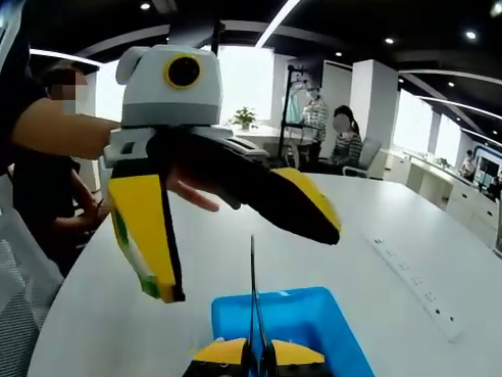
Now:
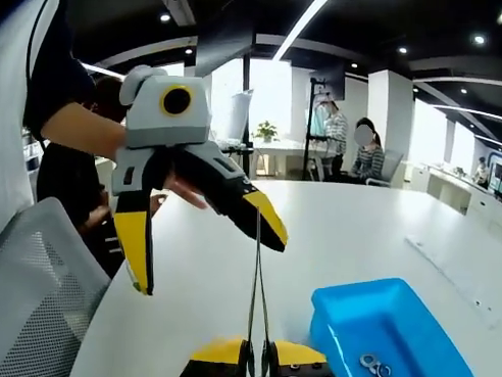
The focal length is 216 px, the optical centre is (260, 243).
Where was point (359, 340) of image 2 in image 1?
hidden
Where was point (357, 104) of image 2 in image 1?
[337, 92]
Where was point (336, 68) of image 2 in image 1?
[316, 56]
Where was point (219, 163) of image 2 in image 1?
moved
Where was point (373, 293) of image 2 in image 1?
[290, 303]
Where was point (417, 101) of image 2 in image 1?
[402, 92]
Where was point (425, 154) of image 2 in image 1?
[408, 144]
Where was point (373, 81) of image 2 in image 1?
[358, 70]
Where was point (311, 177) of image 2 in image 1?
[287, 163]
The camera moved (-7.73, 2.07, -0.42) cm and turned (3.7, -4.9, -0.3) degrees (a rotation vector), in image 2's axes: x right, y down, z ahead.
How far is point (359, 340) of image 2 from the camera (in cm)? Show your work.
In image 1: hidden, so can't triangulate
Depth: about 19.9 cm
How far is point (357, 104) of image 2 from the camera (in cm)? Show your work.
In image 1: (337, 92)
Lens distortion: too large to triangulate
Depth: about 353.5 cm
